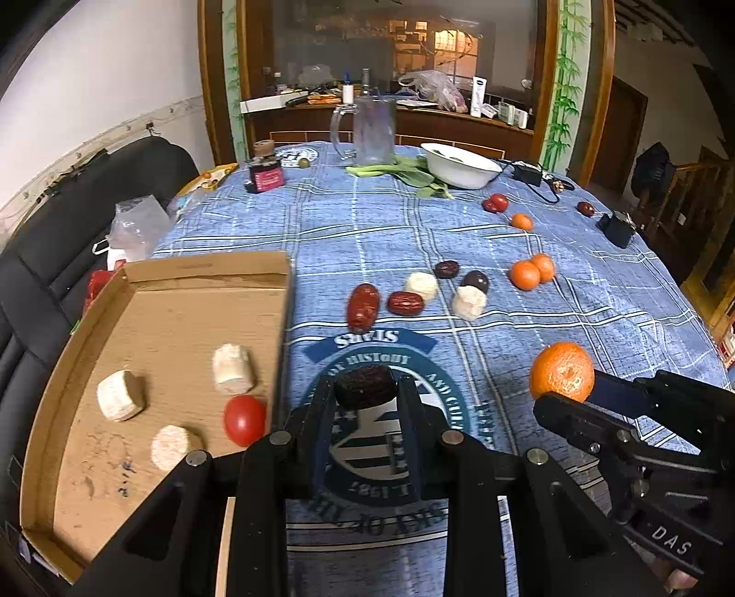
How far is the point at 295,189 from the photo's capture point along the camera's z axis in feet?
1.328

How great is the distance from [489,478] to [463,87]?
117.6 centimetres

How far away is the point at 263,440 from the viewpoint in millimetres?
77

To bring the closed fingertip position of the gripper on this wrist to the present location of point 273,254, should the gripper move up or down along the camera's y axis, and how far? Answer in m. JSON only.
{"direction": "up", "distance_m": 0.085}

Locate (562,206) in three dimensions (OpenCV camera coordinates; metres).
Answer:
(0.409, -0.215, 0.458)

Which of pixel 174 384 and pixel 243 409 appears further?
pixel 174 384

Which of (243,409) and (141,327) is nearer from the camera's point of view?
(243,409)

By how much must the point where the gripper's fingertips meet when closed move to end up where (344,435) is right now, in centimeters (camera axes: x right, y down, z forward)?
(-1.4, 4.6, 3.9)

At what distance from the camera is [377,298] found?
23.3cm

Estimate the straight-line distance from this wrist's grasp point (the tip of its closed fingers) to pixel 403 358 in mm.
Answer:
87

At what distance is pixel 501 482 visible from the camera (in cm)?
6.3

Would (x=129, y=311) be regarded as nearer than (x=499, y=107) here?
Yes

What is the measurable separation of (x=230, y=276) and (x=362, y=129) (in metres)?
0.367

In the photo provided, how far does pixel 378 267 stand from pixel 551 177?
611 mm

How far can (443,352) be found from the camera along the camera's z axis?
218mm

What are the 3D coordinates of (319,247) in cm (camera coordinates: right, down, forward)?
(-5.3, -7.0, 31.1)

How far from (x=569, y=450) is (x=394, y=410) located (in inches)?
5.55

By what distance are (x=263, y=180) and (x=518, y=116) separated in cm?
92.5

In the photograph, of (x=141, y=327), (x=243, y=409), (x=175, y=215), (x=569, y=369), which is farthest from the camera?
(x=175, y=215)

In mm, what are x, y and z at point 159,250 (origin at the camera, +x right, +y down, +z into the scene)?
(-281, -80, 300)

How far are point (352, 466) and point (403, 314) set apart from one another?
0.130 meters

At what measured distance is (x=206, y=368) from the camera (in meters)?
0.190

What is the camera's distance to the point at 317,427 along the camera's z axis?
0.086 meters

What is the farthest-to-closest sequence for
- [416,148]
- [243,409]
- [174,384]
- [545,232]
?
1. [416,148]
2. [545,232]
3. [174,384]
4. [243,409]

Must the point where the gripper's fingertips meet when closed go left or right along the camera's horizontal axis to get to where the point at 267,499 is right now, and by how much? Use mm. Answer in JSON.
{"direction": "left", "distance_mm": 24}

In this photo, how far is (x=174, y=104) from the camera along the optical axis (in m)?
0.923

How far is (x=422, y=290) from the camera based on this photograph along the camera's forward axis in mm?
245
